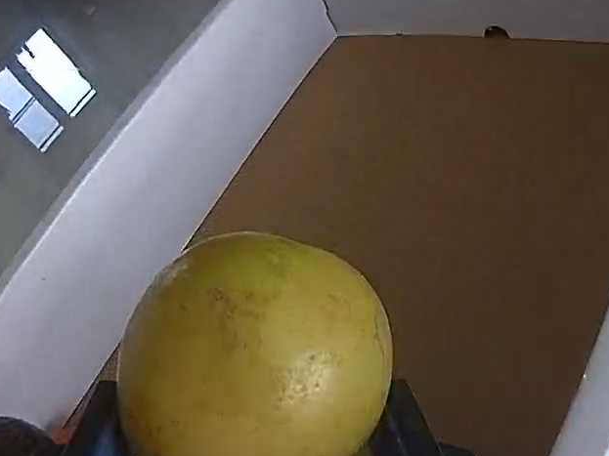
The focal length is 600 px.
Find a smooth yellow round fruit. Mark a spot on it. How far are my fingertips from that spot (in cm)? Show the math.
Where the fingertips would meet: at (252, 407), depth ~ 12.9 cm
Smooth yellow round fruit: at (258, 347), depth ~ 9.0 cm
Ahead = object depth - fingertip depth = 9.0 - 12.9 = -3.9 cm
Right of the fingertips ~ 0.1 cm
Down from the fingertips ~ -2.1 cm
Total distance = sqrt(ahead**2 + right**2 + down**2) = sqrt((-3.9)**2 + 0.1**2 + (-2.1)**2) = 4.4 cm
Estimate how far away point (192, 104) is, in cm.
37.0
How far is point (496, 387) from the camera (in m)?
0.238
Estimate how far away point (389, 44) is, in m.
0.414
